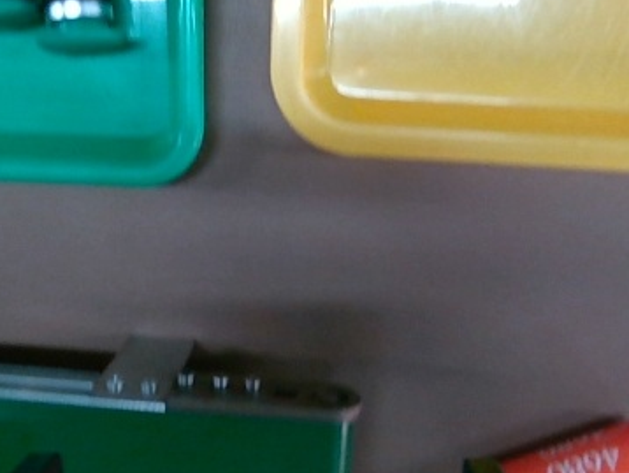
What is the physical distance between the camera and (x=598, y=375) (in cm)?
34.8

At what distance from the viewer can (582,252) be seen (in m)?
0.33

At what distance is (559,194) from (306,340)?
0.14 m

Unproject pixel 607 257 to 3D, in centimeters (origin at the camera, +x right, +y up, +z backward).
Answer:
(14.3, -1.0, -33.3)

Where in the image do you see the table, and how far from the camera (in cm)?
(424, 331), 34.7 cm

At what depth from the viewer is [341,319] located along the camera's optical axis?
348 millimetres

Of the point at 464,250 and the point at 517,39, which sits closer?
the point at 517,39

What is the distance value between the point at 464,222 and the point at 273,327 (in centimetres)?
11.0

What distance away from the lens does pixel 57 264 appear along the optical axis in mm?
349

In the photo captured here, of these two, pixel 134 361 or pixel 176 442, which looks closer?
pixel 176 442

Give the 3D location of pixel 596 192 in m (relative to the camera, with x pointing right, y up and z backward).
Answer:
(0.135, 0.021, -0.325)

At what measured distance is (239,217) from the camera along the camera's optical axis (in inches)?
13.30

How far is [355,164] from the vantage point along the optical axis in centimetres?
32.8

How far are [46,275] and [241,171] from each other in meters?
0.12

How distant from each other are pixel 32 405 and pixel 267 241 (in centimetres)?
13.0

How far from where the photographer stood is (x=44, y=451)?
11.58 inches

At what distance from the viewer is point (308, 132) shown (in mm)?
299
